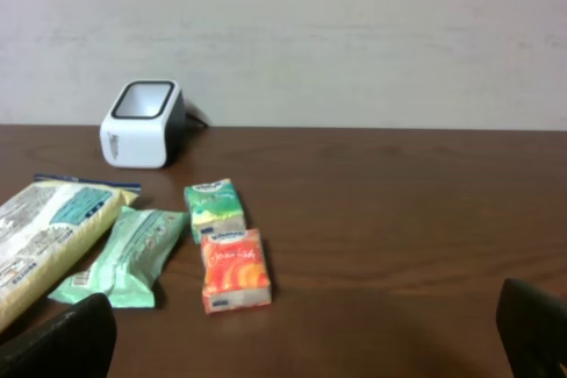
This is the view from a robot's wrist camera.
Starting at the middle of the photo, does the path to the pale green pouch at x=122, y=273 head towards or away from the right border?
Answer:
away from
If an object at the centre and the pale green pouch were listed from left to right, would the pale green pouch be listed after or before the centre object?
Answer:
before
